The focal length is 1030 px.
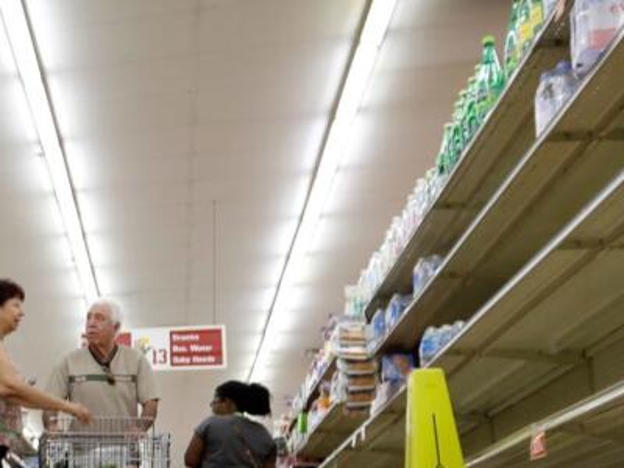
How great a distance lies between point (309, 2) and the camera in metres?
6.72

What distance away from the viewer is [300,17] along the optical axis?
690cm

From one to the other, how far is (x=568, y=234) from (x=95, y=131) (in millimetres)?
5831

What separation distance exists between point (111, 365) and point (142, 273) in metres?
6.98

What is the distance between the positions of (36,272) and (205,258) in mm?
1992

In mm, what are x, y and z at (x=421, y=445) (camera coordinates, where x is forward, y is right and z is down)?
(3641, 348, 714)

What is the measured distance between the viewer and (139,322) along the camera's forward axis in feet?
46.6

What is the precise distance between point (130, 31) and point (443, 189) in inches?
123

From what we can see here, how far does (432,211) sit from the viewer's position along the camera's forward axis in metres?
4.65

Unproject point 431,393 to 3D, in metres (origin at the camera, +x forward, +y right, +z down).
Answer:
(3.69, 0.38, 0.55)

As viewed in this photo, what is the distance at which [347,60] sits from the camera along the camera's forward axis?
7563 mm

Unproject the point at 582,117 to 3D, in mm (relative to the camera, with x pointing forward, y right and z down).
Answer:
(3098, 713, -318)

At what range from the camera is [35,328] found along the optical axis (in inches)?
564

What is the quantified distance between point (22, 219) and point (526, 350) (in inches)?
268

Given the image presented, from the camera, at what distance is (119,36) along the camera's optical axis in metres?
6.81

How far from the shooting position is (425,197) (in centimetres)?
498

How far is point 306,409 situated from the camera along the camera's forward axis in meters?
8.91

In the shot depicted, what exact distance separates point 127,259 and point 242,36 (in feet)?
16.9
